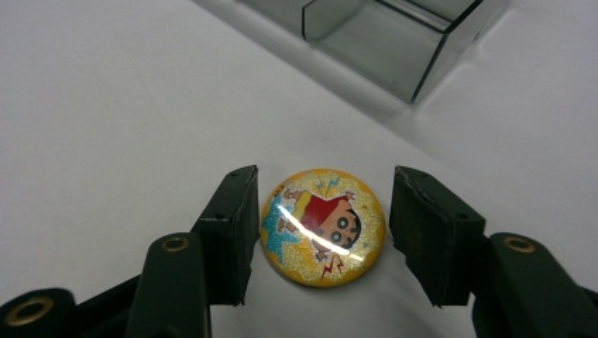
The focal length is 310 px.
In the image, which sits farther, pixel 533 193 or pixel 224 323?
pixel 533 193

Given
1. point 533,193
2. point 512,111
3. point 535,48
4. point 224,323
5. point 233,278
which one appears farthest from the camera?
point 535,48

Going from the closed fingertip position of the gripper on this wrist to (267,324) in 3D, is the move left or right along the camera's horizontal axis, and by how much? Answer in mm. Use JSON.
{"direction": "left", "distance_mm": 19}

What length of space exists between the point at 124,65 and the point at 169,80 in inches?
1.06

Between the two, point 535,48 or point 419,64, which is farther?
point 535,48

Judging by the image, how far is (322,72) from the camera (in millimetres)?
150

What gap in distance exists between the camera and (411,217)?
0.08 metres

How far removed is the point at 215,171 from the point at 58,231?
0.06m

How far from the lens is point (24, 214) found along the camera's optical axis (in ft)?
0.37

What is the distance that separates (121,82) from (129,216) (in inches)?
2.80

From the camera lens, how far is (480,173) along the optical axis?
12.3 centimetres

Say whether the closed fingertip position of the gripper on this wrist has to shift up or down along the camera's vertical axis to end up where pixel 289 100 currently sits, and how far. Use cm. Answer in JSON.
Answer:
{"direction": "up", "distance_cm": 3.8}

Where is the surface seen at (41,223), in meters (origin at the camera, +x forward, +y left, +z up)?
(0.112, 0.095, -0.020)

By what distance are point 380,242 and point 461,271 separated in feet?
0.11

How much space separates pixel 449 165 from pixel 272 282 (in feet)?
0.27

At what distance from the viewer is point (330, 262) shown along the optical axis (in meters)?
0.10

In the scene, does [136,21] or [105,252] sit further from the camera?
[136,21]

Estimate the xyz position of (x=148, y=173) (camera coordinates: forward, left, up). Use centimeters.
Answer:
(12.2, 6.0, -0.2)

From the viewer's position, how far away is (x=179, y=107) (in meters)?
0.14

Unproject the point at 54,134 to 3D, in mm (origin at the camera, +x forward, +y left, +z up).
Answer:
(131, 106, 15)

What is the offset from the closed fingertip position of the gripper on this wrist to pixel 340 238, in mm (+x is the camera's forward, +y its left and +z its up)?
(-17, -4, -15)

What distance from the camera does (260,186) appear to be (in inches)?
4.72

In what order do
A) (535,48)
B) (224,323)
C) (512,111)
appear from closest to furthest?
(224,323) → (512,111) → (535,48)

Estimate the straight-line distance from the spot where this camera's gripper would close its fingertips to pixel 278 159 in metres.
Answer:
0.02

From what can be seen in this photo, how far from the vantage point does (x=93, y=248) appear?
10.8cm

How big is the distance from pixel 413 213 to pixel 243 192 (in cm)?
4.4

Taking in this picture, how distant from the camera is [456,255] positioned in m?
0.07
